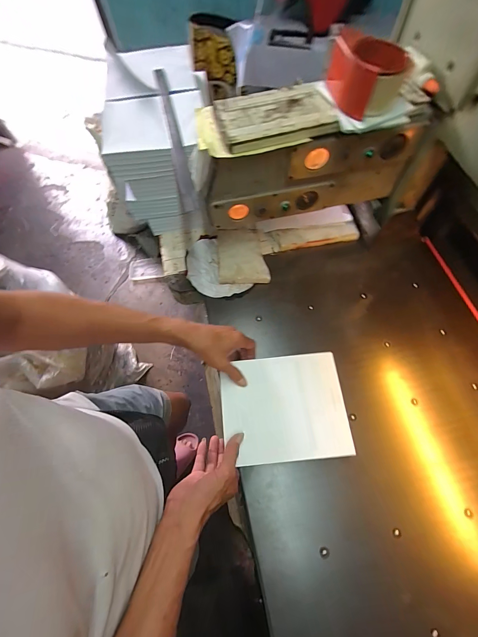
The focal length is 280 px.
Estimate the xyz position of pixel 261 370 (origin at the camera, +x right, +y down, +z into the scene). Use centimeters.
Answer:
(3.9, 9.3, 50.3)

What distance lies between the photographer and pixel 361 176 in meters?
0.534

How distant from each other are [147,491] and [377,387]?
1.398 feet

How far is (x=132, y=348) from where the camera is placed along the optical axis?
5.003 feet

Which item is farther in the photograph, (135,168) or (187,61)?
(187,61)

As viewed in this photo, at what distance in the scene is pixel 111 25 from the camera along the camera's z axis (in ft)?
4.622

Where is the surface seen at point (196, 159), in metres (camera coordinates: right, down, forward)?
(-0.072, -0.268, 0.478)

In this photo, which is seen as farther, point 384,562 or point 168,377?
point 168,377

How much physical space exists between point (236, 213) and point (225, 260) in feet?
0.386

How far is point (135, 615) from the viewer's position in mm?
298

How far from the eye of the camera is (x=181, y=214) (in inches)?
26.32

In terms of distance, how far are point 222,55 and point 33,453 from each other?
1.366 metres

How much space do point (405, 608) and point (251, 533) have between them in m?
0.231

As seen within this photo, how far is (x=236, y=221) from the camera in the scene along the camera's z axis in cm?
56.5

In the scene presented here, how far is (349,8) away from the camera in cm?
80.3

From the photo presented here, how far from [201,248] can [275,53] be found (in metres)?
0.721

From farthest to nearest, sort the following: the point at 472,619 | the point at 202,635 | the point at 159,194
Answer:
the point at 202,635 → the point at 159,194 → the point at 472,619

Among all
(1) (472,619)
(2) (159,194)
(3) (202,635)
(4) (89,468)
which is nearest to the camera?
(4) (89,468)

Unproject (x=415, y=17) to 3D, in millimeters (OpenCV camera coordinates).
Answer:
(283, -483, 456)

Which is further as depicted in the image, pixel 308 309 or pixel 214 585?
pixel 214 585

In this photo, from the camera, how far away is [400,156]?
0.512 metres

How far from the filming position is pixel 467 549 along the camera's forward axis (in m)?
0.421

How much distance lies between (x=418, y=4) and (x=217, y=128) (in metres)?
0.375
